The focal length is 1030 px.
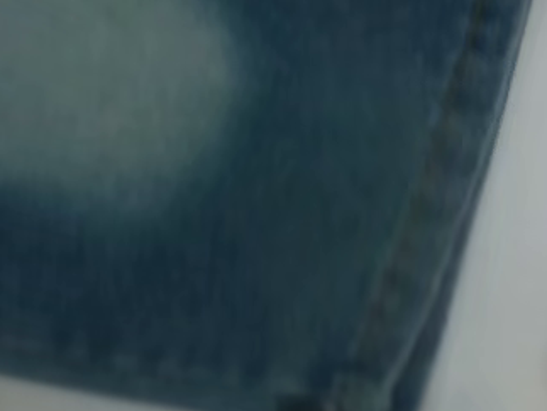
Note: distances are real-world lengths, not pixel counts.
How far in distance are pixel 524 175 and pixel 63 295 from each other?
154mm

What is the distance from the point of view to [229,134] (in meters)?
0.329

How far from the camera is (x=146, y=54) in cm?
33.9

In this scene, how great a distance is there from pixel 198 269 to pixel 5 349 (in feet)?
0.250

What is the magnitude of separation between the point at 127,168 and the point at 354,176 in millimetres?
77

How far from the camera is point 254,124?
1.072 feet

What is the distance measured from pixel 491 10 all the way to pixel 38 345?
0.182 meters

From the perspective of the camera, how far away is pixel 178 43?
1.101 feet

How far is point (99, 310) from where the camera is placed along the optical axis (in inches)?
13.45

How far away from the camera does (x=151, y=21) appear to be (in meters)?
0.339

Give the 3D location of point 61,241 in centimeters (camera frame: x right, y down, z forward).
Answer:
(-7.2, 1.2, 34.7)

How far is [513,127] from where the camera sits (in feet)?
0.992

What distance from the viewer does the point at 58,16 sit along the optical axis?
0.350 metres

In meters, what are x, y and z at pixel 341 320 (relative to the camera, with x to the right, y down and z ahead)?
(0.020, 0.035, 0.316)

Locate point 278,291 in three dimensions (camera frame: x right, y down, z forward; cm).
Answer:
(0.2, 2.7, 32.3)

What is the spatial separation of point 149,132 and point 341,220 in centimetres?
7.1

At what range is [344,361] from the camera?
315mm

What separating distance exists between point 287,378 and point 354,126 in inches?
3.17
